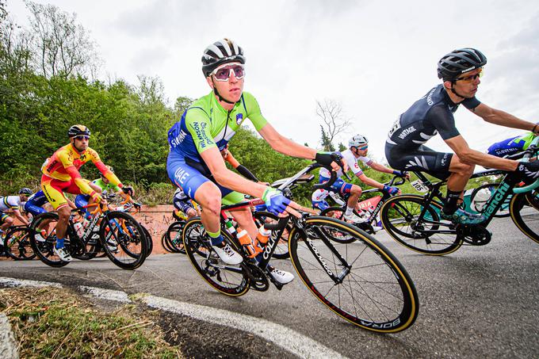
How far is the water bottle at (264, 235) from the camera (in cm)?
216.8
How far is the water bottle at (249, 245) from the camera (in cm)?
229.3
